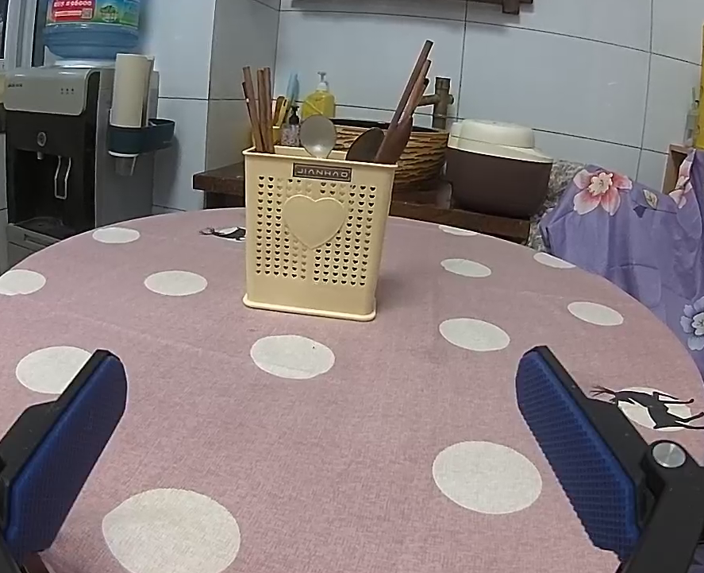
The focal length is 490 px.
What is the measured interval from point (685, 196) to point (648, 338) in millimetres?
792

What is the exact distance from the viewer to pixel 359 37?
1.361 metres

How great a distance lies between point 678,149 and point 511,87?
1.836 feet

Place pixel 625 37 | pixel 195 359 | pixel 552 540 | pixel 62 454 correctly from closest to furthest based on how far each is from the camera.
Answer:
pixel 62 454 → pixel 552 540 → pixel 195 359 → pixel 625 37

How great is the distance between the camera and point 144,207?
1230mm

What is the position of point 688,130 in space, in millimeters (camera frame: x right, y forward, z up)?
(1051, 1186, 429)

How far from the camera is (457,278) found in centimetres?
62.3

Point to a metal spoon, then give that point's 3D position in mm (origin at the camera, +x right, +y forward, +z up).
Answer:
[318, 136], at (-32, 457, 145)

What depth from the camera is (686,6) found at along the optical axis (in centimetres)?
106.6

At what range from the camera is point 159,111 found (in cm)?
117.0

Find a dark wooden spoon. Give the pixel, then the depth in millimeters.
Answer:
(366, 143), 477 millimeters

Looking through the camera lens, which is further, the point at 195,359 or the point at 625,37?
the point at 625,37

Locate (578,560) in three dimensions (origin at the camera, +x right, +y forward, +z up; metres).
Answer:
(0.126, 0.218, -0.156)

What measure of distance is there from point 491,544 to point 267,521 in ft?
0.400

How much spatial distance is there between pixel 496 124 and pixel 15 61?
1250mm

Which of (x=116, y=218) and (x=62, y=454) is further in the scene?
(x=116, y=218)

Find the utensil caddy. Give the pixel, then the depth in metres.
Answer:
(311, 235), 0.457 metres

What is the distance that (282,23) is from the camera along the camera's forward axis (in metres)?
1.395

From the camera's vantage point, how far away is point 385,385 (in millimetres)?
382

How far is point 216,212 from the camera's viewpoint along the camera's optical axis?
812 millimetres
